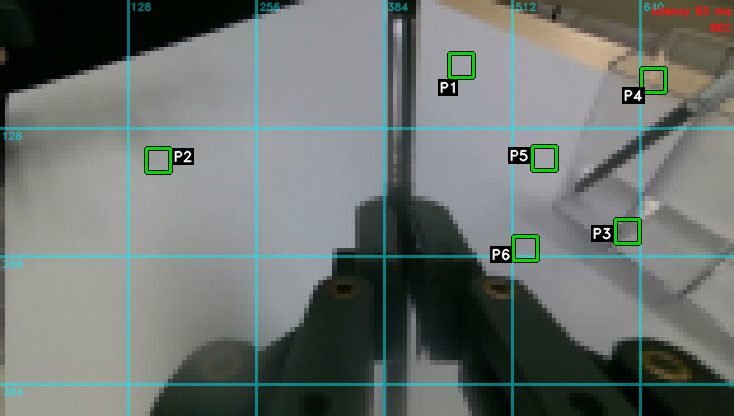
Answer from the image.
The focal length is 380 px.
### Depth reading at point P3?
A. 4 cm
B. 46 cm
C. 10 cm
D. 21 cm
D

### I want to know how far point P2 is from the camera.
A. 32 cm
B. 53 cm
A

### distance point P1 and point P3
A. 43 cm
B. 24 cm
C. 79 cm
B

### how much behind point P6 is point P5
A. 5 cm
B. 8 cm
A

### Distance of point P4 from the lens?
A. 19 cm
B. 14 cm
A

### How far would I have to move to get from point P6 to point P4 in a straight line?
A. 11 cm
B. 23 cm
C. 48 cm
A

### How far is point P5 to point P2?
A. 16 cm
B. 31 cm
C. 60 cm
B

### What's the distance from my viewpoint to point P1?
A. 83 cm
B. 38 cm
B

